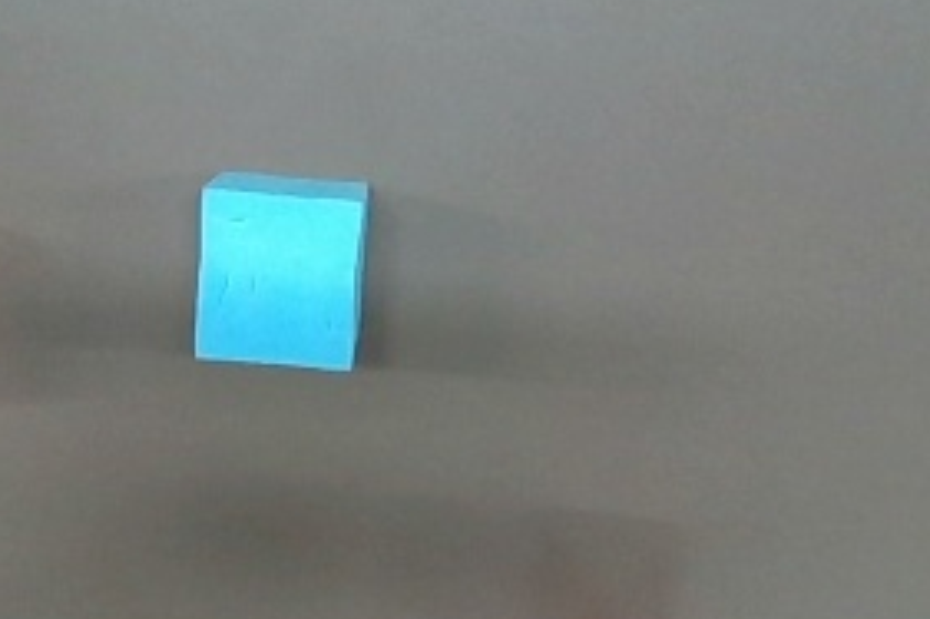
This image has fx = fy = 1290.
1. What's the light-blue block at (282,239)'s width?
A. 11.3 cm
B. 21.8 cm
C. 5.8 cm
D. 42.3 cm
C.
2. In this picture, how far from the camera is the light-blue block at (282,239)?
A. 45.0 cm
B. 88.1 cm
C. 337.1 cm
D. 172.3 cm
A.
